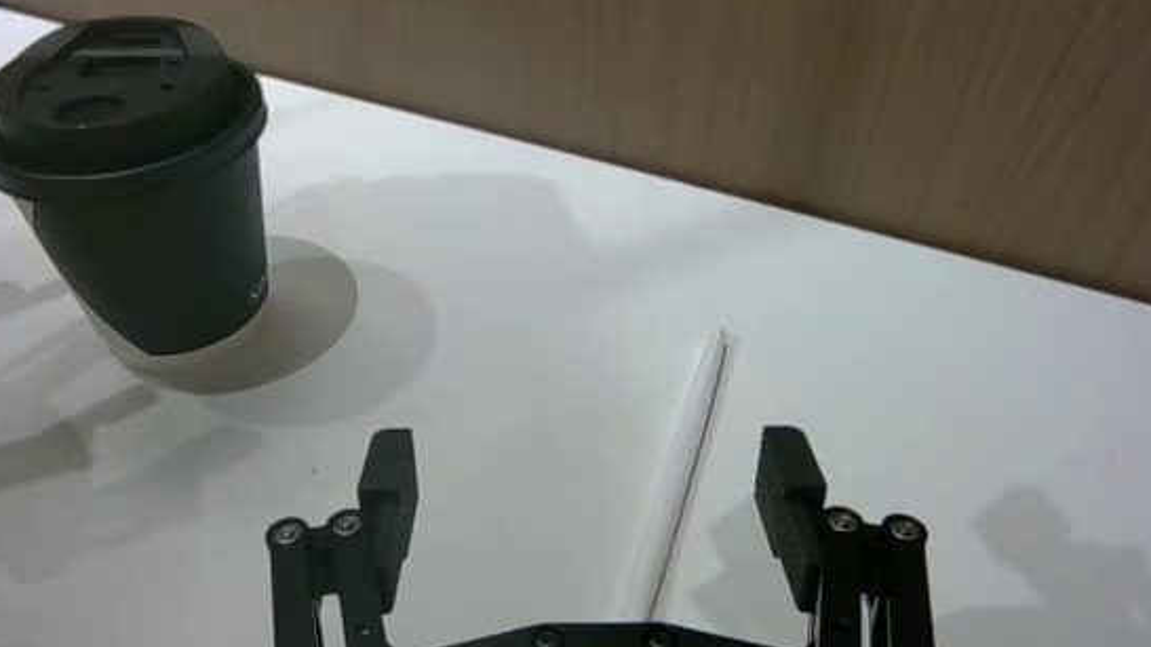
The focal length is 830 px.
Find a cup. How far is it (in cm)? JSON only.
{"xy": [121, 127], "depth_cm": 24.1}
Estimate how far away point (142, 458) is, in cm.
27.9
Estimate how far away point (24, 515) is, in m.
0.261
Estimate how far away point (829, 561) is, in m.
0.144
